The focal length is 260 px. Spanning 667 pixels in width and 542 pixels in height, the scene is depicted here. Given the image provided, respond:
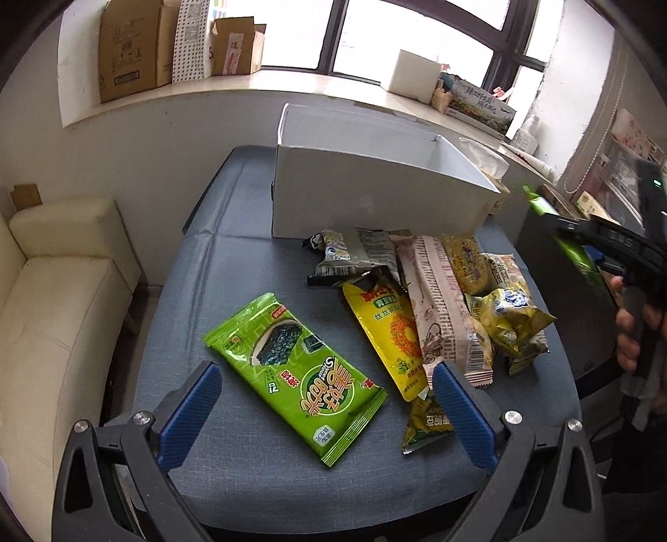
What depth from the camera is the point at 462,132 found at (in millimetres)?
474

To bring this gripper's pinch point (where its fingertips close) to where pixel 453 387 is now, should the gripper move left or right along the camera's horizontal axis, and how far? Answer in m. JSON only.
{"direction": "right", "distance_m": 0.051}

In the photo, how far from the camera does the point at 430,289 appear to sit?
22.0 cm

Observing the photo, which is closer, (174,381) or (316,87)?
(174,381)

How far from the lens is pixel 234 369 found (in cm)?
19.9

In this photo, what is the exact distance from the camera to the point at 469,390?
8.3 cm

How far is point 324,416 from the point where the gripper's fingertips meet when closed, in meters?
0.080

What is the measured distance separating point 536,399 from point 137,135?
0.877 meters

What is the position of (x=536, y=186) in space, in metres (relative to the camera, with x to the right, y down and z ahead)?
(0.631, -0.313, 0.541)

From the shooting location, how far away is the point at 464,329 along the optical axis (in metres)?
0.194

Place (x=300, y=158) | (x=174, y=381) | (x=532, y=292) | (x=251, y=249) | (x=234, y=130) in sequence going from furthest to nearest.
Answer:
(x=234, y=130), (x=532, y=292), (x=251, y=249), (x=300, y=158), (x=174, y=381)

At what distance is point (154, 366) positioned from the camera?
0.595 ft

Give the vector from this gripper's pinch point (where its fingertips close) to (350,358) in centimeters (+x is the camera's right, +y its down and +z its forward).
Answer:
(2.0, 2.8, 9.6)

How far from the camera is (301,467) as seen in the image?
0.531ft

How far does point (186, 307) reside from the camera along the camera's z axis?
0.224 meters

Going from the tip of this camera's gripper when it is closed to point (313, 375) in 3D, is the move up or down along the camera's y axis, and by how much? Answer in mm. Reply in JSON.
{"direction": "down", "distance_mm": 35}

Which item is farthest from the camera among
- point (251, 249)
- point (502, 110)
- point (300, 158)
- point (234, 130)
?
point (502, 110)

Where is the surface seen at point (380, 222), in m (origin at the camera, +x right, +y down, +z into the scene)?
(0.063, -0.081, 0.299)

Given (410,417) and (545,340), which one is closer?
(410,417)

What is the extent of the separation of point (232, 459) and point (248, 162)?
454mm

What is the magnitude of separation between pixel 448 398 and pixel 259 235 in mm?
271

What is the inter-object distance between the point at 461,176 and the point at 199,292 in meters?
0.407

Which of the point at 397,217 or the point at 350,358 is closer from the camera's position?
the point at 350,358

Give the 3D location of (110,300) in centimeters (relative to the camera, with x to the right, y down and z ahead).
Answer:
(-63.9, 3.4, 54.9)

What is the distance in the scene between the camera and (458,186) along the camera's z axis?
0.855 feet

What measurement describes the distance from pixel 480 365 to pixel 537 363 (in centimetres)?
17.9

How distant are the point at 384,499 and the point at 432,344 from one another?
13.8 centimetres
